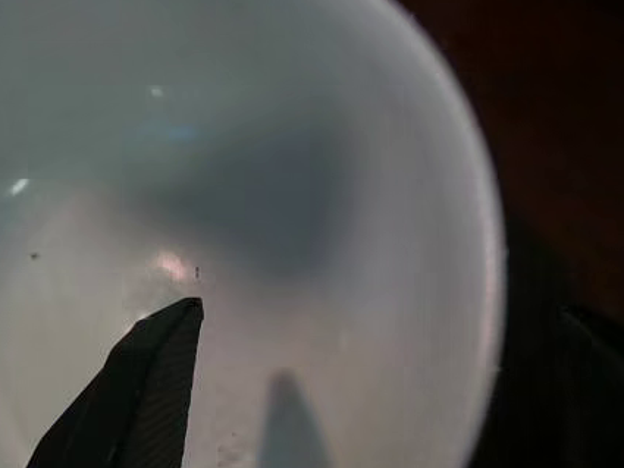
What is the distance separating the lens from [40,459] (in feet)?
0.231

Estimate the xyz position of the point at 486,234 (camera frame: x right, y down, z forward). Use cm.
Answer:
(2.4, 0.0, 8.1)

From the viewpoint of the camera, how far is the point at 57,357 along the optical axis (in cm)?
14.1

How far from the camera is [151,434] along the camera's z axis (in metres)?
0.080

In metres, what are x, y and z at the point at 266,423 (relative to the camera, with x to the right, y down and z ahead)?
(-0.010, 0.040, 0.125)

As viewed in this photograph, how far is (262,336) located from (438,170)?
6.0 cm

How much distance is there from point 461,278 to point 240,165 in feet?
0.221

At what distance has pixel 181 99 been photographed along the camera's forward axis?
134 millimetres

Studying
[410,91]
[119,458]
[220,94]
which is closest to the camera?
[119,458]

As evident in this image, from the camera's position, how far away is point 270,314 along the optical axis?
0.434ft

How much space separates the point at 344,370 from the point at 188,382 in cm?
3.4

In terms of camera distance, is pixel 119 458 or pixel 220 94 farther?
pixel 220 94

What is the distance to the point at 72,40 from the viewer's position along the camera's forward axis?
5.30 inches

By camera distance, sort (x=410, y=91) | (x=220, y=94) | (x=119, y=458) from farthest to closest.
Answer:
(x=220, y=94) → (x=410, y=91) → (x=119, y=458)

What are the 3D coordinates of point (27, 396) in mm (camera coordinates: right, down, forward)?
(-66, 38, 137)

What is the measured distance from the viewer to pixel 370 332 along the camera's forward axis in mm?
113

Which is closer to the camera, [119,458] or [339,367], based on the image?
[119,458]

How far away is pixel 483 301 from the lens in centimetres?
8.2

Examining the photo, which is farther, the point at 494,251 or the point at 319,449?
the point at 319,449

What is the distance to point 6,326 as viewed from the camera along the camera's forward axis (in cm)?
14.5

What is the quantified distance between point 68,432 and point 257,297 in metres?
0.065

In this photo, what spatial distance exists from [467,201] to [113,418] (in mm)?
55

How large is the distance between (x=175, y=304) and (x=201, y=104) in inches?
2.05
